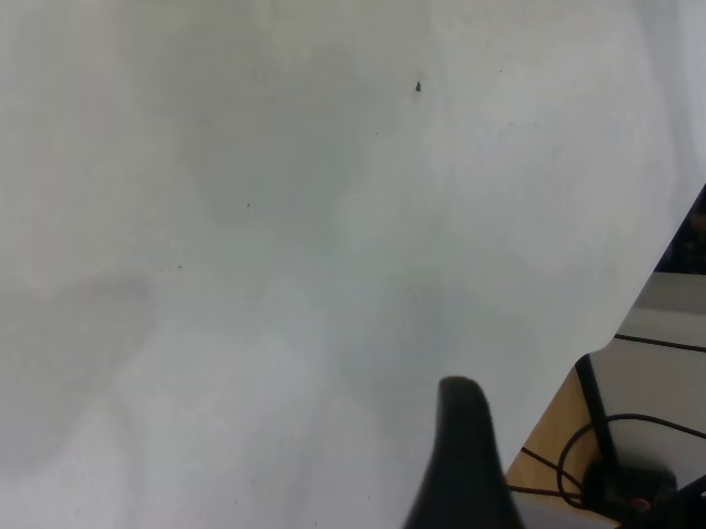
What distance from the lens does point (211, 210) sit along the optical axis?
0.249 m

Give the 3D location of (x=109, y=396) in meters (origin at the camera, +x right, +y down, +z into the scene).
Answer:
(-0.080, 0.044, 0.226)

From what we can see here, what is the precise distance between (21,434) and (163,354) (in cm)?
5.1

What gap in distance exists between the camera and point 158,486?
0.243 metres

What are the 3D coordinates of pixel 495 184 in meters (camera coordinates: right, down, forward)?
(0.082, -0.046, 0.389)

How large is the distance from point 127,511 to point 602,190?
392mm

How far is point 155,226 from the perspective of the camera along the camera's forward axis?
0.766 ft

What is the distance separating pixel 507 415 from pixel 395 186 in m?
0.180

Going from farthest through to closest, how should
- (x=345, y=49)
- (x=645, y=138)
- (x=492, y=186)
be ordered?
1. (x=645, y=138)
2. (x=492, y=186)
3. (x=345, y=49)

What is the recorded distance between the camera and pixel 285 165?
27.4cm

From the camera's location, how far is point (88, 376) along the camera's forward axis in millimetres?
221

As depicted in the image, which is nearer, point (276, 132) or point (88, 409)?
point (88, 409)

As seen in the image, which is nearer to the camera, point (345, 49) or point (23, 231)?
point (23, 231)

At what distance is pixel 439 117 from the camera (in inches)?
13.60

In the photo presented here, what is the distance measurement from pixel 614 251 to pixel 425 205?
0.243 m

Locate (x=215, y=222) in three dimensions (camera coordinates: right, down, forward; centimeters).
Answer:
(-5.0, -1.6, 25.1)

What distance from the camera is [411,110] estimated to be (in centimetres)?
32.9

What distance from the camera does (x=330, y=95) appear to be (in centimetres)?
28.9

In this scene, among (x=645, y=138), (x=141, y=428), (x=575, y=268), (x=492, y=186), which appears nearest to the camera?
(x=141, y=428)

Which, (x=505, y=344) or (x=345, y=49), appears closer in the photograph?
(x=345, y=49)

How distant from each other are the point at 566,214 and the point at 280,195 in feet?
0.831

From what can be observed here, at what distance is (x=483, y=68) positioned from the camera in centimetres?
37.1

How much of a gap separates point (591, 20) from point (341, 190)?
10.50 inches
